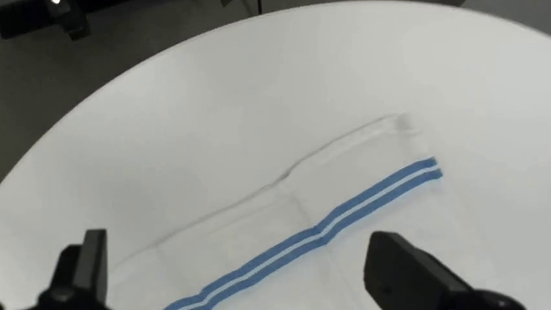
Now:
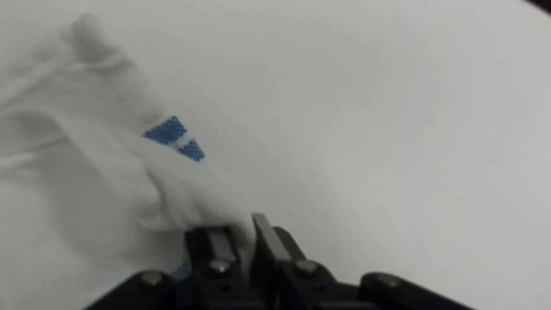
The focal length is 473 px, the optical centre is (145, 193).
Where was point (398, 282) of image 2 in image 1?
on the gripper
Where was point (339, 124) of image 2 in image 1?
[442, 105]
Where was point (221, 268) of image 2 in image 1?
on the gripper
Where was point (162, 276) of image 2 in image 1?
on the gripper
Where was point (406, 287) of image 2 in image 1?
on the gripper
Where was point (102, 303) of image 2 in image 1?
on the gripper
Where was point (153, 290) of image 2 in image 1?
on the gripper
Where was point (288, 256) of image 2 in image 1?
on the gripper
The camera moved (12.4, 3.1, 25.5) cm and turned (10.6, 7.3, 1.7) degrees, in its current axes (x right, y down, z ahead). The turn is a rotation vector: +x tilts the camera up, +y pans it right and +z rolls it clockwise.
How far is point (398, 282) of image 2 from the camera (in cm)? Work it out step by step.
Same point in image 1: it moves with the camera, so can't triangulate
Estimated depth ~ 12.2 cm
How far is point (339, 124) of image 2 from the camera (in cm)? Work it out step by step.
Same point in image 1: (442, 105)
Lens distortion: small
Corrected for the turn = (442, 105) rotated by (-10.6, -7.3, -1.7) degrees = (358, 189)
Disparity in y = 189 - 124 = 65 px
Pixels from centre = 189 - 193 = -4 px
Depth = (focal length * move down - pixels from centre * move ahead) / disparity = (473 * 3.1 - (-4) * 25.5) / 65 = (1466.3 - (-102)) / 65 = 1568.3 / 65 = 24.1 cm
